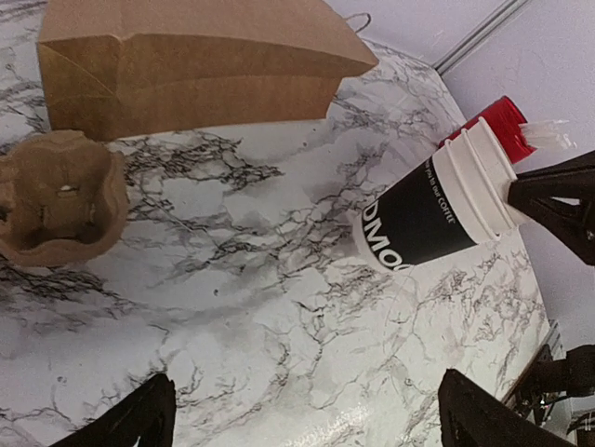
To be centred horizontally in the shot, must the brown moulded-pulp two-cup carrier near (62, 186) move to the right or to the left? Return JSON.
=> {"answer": "right"}
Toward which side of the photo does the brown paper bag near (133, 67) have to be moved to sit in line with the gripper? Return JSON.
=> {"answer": "right"}
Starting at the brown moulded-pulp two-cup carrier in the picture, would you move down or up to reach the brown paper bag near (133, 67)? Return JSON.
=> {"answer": "up"}
